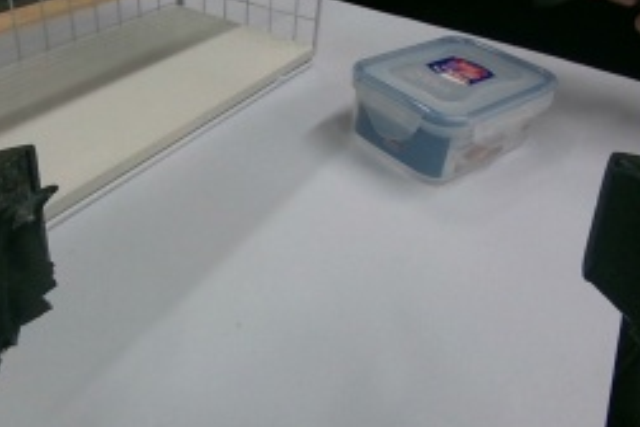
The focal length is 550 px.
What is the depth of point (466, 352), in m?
0.239
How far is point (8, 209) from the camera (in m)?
0.080
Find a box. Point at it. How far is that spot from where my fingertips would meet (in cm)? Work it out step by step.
Where the fingertips would meet: pixel (311, 187), depth ≈ 11.4 cm
Box: pixel (450, 105), depth ≈ 32.5 cm
Forward = object depth − fingertip depth = 32.5 − 11.4 = 21.1 cm
Right of the fingertips ≈ 10.0 cm
Down from the fingertips ≈ -3.4 cm
Total distance = √(forward² + right² + down²) = √(21.1² + 10.0² + (-3.4)²) = 23.6 cm
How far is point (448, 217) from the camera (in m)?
0.317
